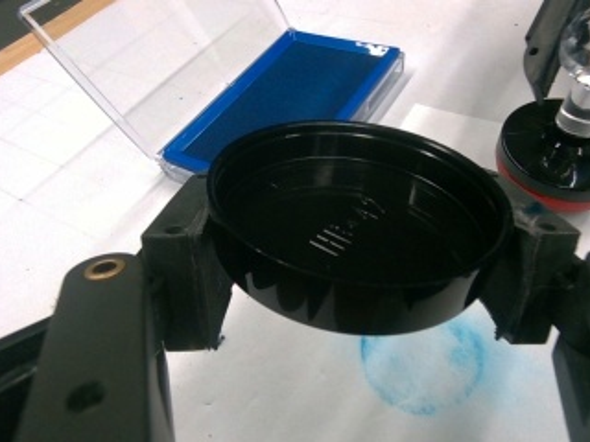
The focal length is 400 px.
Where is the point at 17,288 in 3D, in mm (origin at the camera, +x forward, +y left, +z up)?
(207, 136, -33)

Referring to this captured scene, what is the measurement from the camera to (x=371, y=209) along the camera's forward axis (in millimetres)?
80

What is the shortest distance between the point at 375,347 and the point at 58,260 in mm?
166

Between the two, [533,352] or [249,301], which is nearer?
[533,352]

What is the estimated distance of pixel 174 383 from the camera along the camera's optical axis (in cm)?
16.1

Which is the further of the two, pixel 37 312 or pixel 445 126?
pixel 445 126

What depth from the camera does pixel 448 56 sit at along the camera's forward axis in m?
0.255

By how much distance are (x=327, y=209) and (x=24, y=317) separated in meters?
0.182

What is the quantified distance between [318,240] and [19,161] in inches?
10.81

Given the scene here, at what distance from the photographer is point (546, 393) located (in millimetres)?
131

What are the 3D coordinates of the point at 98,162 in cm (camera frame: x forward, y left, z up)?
(25.6, 12.0, 3.6)

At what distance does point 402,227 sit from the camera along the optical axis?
7.6 centimetres

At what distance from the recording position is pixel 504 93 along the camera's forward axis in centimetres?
22.5

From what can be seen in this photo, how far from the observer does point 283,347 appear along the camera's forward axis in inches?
6.35

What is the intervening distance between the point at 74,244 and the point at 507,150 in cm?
21.4

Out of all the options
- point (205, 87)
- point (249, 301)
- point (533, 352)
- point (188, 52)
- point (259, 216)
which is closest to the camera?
point (259, 216)

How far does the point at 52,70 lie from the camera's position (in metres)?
0.343

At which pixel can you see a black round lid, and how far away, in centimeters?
[353,236], 7.5 centimeters
